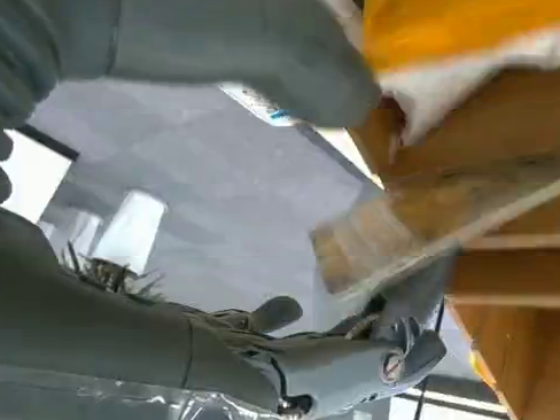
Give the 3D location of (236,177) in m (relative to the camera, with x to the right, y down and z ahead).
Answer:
(-0.184, -0.146, 2.287)

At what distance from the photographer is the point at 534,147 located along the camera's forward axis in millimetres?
118

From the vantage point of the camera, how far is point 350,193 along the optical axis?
2.068 metres

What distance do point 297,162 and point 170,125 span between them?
52.8 cm

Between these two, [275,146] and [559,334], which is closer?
[559,334]

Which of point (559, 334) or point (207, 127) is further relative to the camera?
point (207, 127)

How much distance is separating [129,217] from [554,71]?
2.867 metres

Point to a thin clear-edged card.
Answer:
[432, 232]

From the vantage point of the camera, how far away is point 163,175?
8.323 ft

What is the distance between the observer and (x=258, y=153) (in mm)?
2006

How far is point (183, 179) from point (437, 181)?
2431 millimetres

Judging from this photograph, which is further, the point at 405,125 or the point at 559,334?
the point at 559,334

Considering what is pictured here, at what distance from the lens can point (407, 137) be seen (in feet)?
0.498

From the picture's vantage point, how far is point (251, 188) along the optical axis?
2343 mm

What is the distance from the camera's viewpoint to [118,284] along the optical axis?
2801 millimetres

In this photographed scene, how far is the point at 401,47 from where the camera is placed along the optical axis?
134 mm

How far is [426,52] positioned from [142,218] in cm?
285.6

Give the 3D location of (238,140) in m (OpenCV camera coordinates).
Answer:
(-0.154, -0.268, 1.971)
